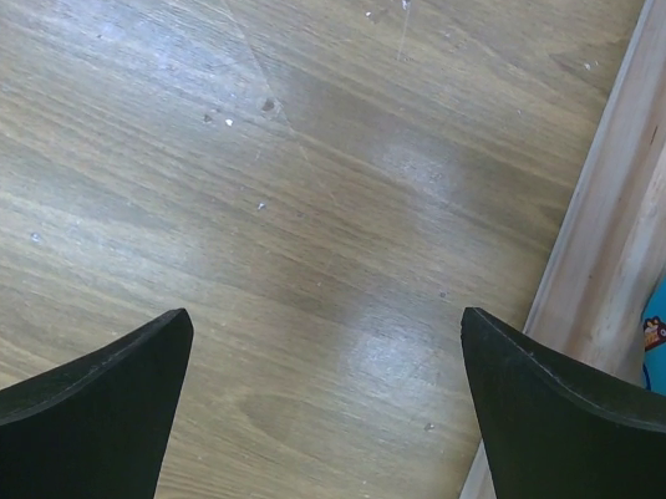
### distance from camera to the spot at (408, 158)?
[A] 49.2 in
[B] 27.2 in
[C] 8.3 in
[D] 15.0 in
C

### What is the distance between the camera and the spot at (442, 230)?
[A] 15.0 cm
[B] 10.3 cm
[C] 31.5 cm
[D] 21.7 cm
D

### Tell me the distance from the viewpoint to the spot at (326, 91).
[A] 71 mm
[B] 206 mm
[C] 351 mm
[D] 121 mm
B

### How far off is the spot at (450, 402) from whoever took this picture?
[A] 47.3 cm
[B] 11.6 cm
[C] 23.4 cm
C

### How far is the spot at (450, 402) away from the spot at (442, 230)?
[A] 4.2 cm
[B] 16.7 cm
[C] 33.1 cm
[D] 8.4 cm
D

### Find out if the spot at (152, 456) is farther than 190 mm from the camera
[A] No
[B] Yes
A

